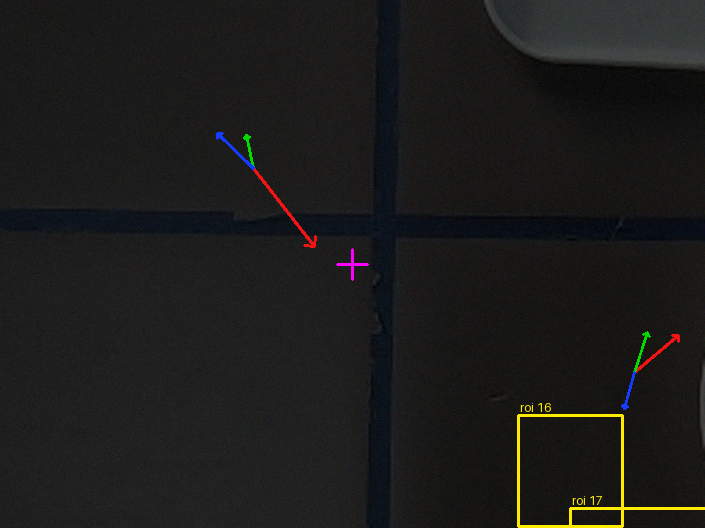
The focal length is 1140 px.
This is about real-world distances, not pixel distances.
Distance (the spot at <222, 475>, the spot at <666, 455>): 19.3 centimeters
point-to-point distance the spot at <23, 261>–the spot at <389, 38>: 18.4 centimeters
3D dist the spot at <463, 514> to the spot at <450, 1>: 22.0 centimeters
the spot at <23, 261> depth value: 49.7 centimeters
